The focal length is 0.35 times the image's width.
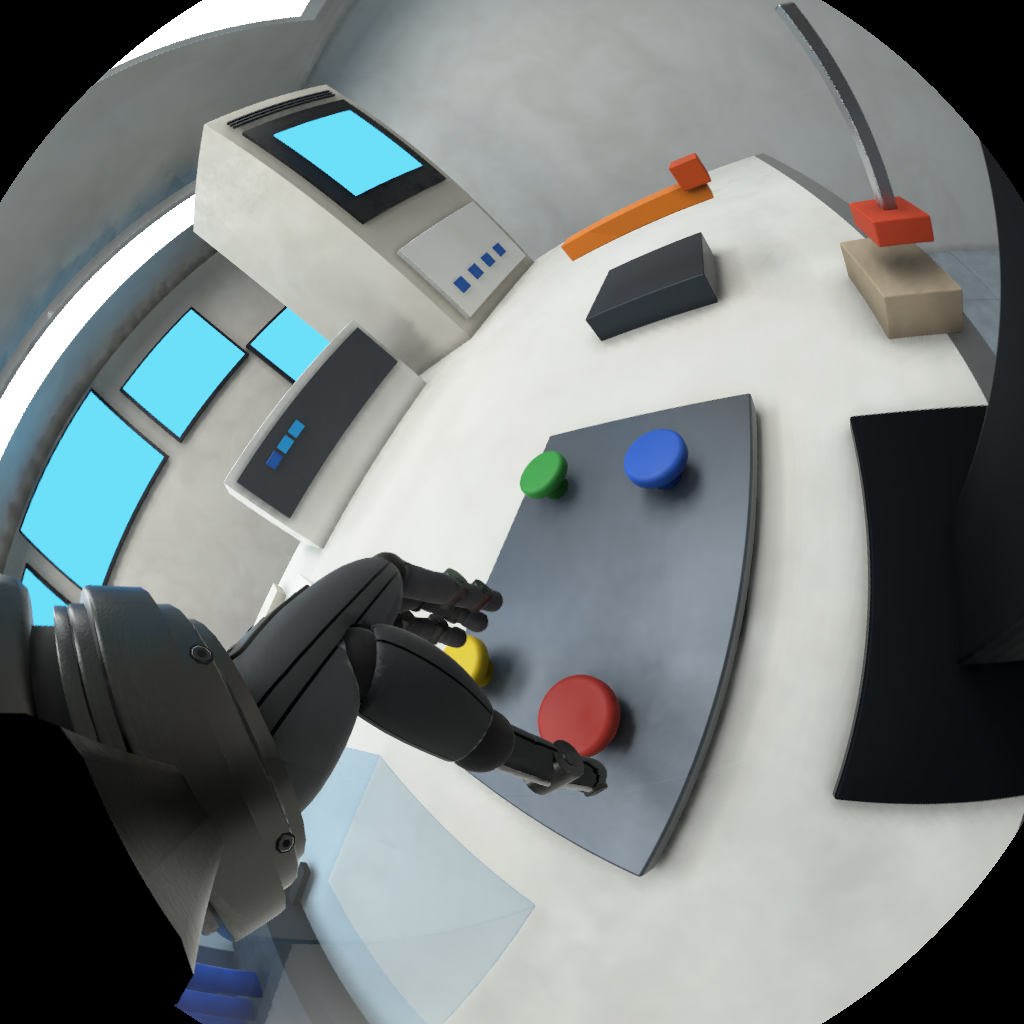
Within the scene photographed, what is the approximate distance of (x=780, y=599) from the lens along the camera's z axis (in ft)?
0.49

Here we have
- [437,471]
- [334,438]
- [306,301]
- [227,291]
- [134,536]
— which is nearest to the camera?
[437,471]

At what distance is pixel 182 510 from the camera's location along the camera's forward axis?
2011mm

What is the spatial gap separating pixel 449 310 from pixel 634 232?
593 millimetres

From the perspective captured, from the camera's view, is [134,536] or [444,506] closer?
[444,506]

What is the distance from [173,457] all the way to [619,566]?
329.7 cm

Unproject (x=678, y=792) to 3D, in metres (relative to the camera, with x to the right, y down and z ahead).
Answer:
(0.075, 0.127, 0.116)

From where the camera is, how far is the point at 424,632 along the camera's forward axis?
6.42 inches

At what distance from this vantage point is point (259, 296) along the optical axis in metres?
2.35

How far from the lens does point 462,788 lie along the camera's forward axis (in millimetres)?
209

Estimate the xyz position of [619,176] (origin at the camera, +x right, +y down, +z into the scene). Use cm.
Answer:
(63.7, -198.8, 141.1)

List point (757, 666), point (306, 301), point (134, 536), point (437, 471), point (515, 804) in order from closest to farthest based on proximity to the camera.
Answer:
point (757, 666) → point (515, 804) → point (437, 471) → point (306, 301) → point (134, 536)

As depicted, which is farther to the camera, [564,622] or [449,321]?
[449,321]

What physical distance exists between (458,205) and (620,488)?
4.587 ft

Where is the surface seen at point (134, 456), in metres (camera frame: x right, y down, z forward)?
(-2.913, -0.428, 1.660)

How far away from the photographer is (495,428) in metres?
0.51

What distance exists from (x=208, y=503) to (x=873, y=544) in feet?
10.90

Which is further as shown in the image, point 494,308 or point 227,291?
point 227,291

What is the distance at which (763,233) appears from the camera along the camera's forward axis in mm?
319

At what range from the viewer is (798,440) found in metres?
0.18

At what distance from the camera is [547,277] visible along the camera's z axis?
90.7 centimetres

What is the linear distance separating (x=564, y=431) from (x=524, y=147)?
2.38m

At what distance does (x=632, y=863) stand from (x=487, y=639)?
0.605 feet
